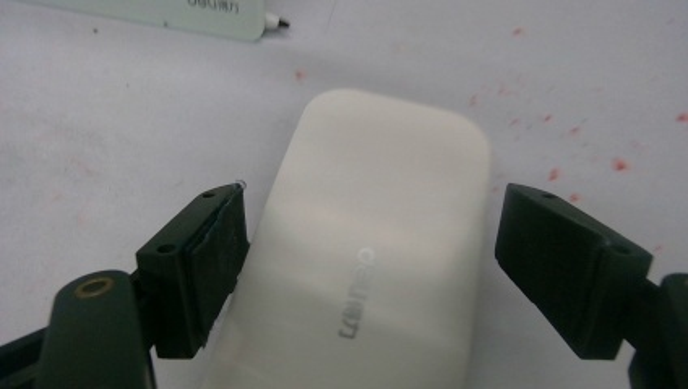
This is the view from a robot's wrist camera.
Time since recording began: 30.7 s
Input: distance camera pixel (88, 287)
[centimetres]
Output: 6.2
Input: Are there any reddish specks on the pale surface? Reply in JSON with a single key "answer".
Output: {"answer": "yes"}
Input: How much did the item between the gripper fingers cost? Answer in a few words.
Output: Can't tell from the photo.
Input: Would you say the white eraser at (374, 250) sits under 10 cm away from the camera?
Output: yes
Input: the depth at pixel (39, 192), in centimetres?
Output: 12.4
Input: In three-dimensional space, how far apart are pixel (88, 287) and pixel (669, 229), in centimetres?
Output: 17.4
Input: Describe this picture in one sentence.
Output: A white rounded block with faint grey lettering lies between two dark gripper fingers on a pale surface dotted with reddish specks, with part of a pale green object at the top.
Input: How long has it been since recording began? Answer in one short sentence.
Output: It has been 30.7 seconds since recording began.
